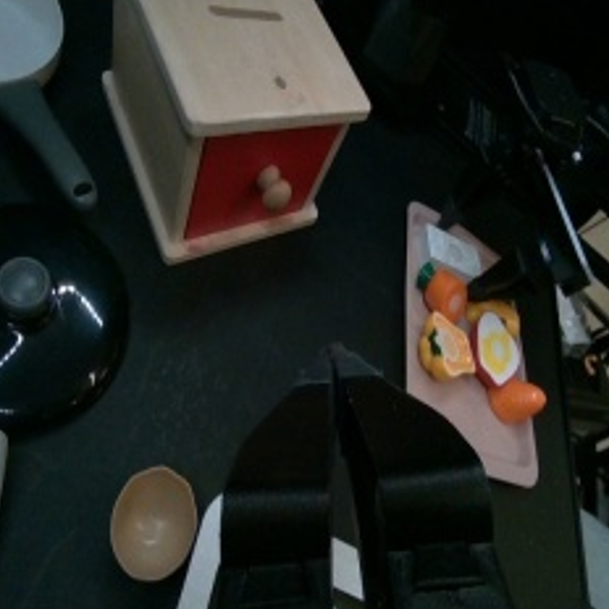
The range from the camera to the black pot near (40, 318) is 226 mm.
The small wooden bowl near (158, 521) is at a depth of 219 mm.
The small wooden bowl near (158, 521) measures 42 mm across.
